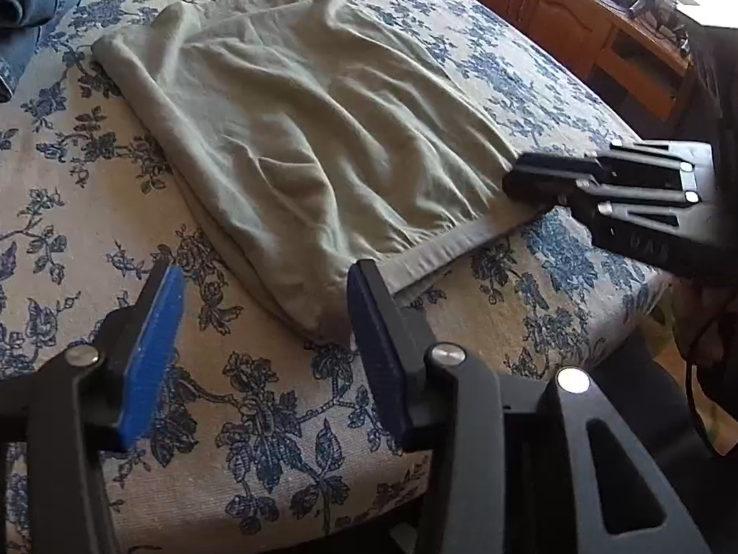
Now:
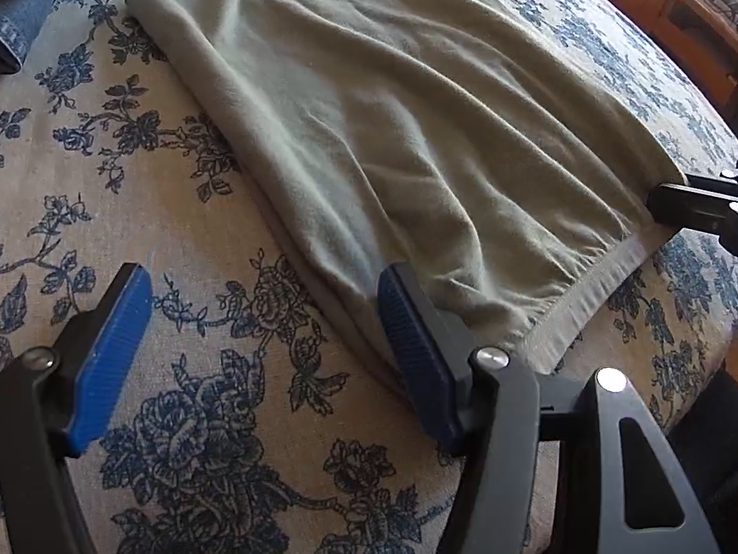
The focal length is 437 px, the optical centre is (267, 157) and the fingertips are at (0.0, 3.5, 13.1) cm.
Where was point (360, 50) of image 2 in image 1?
[267, 83]
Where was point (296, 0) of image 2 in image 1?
[223, 47]
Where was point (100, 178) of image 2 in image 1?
[71, 178]
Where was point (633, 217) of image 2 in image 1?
[483, 202]
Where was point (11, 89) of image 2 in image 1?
[2, 114]
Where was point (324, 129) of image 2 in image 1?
[233, 142]
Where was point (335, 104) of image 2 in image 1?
[244, 124]
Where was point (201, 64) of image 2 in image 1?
[147, 98]
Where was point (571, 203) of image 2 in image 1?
[428, 190]
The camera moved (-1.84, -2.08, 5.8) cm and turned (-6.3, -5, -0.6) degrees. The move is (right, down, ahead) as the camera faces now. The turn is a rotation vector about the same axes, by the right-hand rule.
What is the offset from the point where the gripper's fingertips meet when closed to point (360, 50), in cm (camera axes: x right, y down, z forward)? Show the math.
Same point in image 1: (267, 83)
Lens distortion: small
Corrected for the turn = (267, 83) rotated by (6.3, 5, 0.6) degrees = (307, 32)
Disparity in x = 307 - 360 = -53 px
Pixels from centre = 307 - 267 = 40 px
Depth = (focal length × move right - pixels from centre × move ahead) / disparity = (437 × (-1.84) - 40 × 5.8) / (-53) = (-804.08 - 232) / (-53) = -1036.08 / (-53) = 19.5 cm
Right of the camera ≈ 4.3 cm
Down from the camera ≈ -5.0 cm
From the fingertips = (right, down, depth) - fingertips = (4.3, -5.0, 19.5) - (0.0, 3.5, 13.1) = (4.3, -8.5, 6.4) cm
Would closing now pinch that exact spot? no
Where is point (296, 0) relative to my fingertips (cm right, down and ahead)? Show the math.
Same point in image 1: (223, 47)
Lens distortion: small
Corrected for the turn = (223, 47) rotated by (6.3, 5, 0.6) degrees = (262, -5)
Disparity in x = 262 - 296 = -34 px
Pixels from centre = 262 - 267 = -5 px
Depth = (focal length × move right - pixels from centre × move ahead) / disparity = (437 × (-1.84) - (-5) × 5.8) / (-34) = (-804.08 - (-29)) / (-34) = -775.08 / (-34) = 22.8 cm
Right of the camera ≈ 1.6 cm
Down from the camera ≈ -8.6 cm
From the fingertips = (right, down, depth) - fingertips = (1.6, -8.6, 22.8) - (0.0, 3.5, 13.1) = (1.6, -12.1, 9.7) cm
Would closing now pinch that exact spot? no
